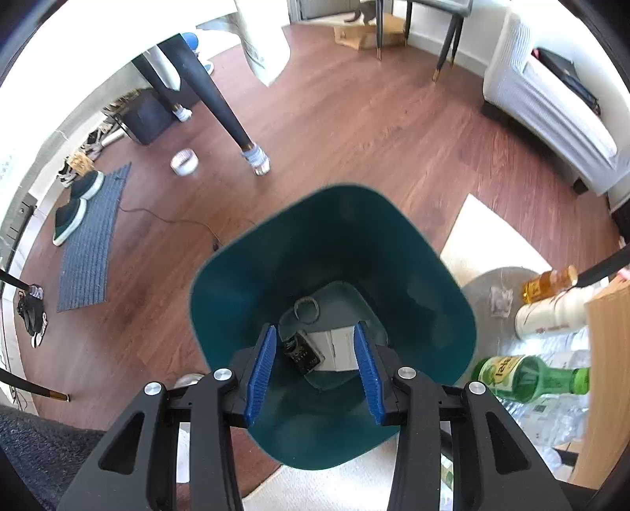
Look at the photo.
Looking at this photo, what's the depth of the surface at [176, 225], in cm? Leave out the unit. 57.4
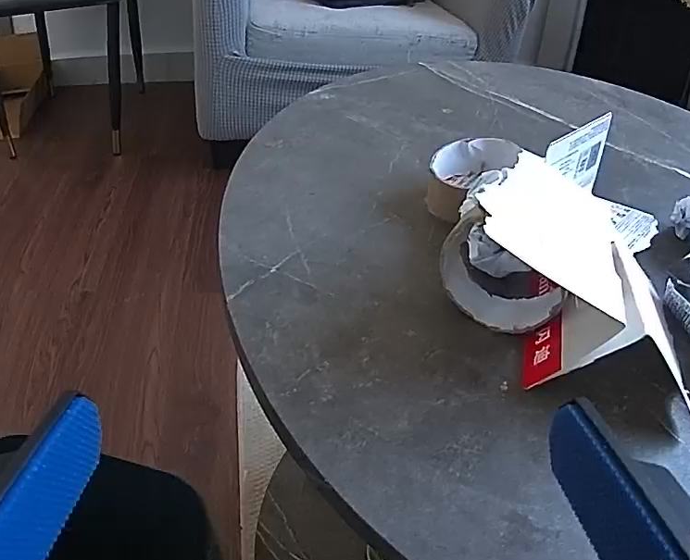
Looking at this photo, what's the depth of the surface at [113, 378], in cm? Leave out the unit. 80.1
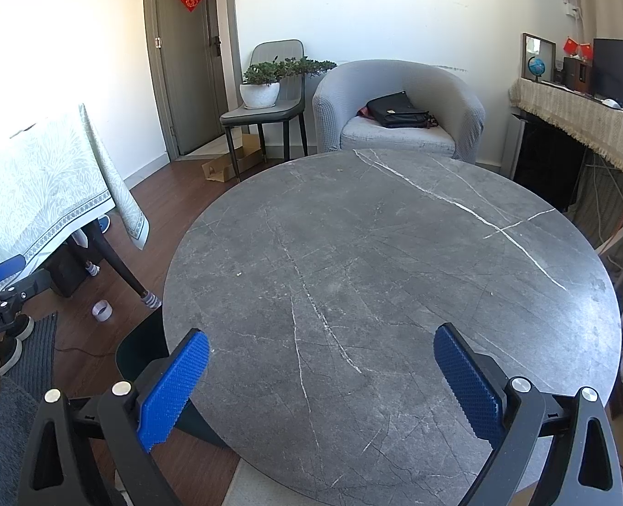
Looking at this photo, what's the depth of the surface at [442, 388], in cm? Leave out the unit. 14.2
